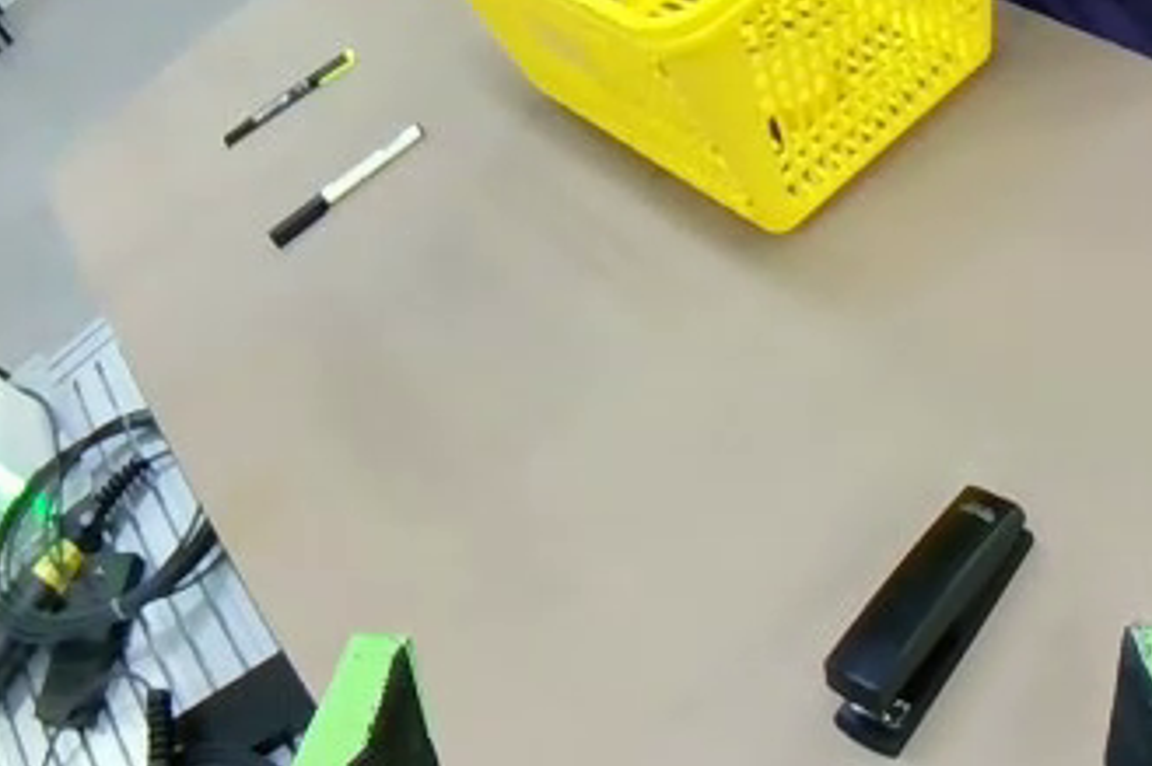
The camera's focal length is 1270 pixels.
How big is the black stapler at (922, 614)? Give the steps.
Actual span ≈ 12.0 cm
Edge pixels: (845, 734), (997, 499)
Span in the image = sqrt((997 - 845)^2 + (734 - 499)^2) = 280 px
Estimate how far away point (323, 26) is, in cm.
108.1
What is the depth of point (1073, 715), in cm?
49.6
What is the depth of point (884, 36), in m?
0.68
